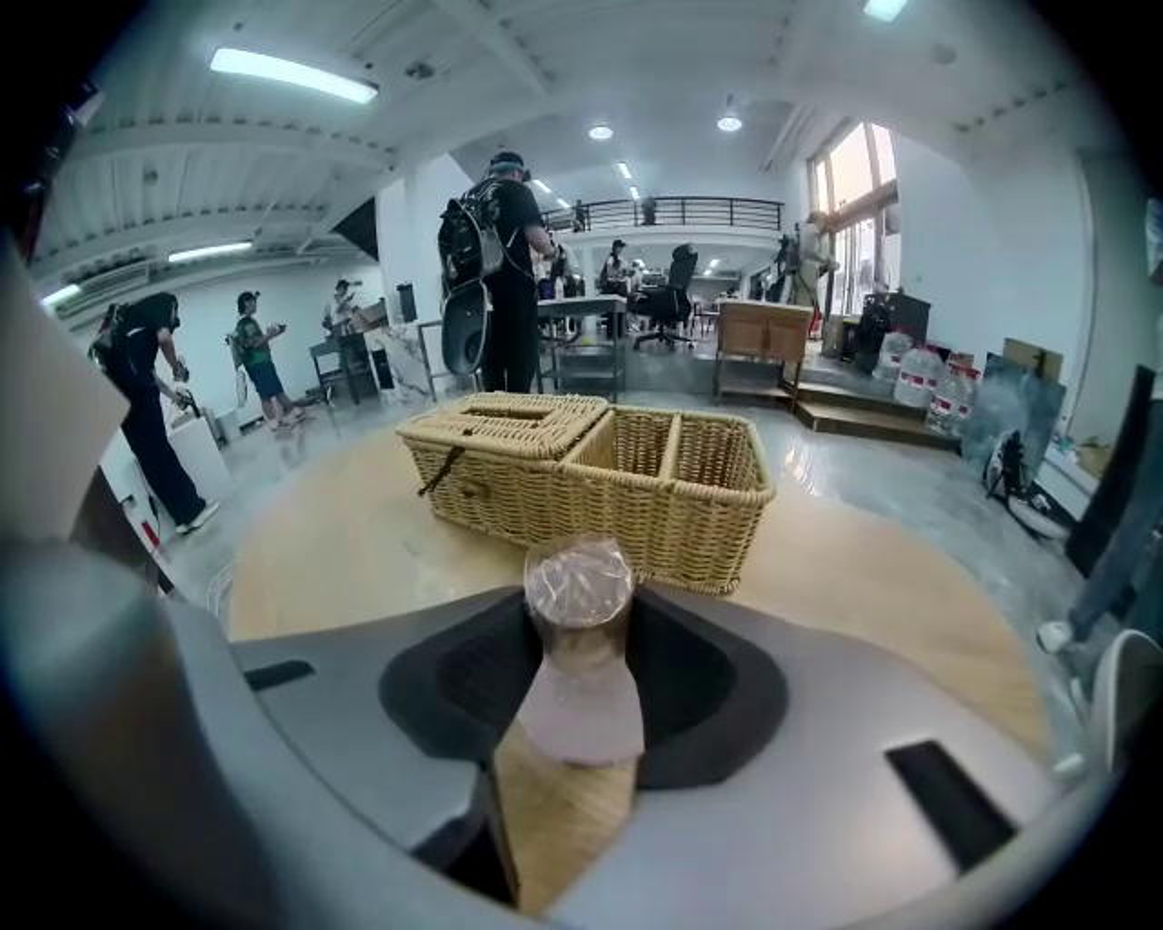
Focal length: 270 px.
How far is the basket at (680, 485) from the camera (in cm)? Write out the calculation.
True size ≈ 12.9 cm
Edges: (560, 468), (760, 514)
Apparent size = √((760 − 560)² + (514 − 468)²) = 205 px
Depth = focal length × true size / apparent size = 270 × 12.9 / 205 = 17.0 cm
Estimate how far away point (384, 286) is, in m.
2.766
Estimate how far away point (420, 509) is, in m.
0.293
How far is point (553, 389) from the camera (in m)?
2.571
